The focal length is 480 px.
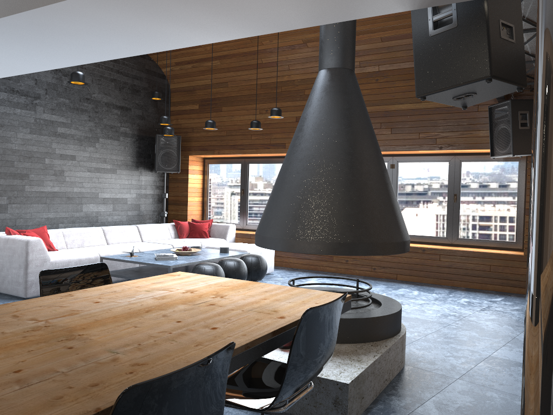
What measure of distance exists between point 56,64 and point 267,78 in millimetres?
4910

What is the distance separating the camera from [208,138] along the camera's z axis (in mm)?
9053

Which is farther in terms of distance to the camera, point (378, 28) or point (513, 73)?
point (378, 28)

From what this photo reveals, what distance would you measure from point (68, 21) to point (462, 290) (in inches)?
228

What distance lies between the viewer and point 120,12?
2704mm

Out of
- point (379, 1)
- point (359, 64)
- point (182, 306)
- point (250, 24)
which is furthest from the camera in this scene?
point (359, 64)

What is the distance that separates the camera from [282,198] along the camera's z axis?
3454 mm

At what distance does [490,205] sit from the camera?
7.07 metres

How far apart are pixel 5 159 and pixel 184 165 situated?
10.9 feet

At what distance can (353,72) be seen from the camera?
3.67 metres

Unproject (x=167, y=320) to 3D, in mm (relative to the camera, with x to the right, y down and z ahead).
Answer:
(-440, 457, 1925)

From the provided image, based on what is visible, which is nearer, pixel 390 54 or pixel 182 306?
pixel 182 306

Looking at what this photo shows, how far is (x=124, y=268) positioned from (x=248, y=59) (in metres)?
4.16

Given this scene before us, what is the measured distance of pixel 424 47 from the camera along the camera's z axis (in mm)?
2663

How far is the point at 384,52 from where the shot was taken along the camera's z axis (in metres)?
7.26

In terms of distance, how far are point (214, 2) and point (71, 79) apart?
337cm

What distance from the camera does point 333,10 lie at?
2591mm

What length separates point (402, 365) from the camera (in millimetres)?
3498

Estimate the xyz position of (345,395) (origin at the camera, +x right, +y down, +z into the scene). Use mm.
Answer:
(367, 1008, 2552)

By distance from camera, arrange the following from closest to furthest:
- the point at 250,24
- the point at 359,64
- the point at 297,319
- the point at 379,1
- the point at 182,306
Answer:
the point at 297,319
the point at 182,306
the point at 379,1
the point at 250,24
the point at 359,64

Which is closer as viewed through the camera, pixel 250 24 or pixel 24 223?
pixel 250 24

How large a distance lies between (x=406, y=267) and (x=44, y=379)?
6.48 metres

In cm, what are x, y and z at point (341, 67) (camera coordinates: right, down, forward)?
(49, -104, 360)
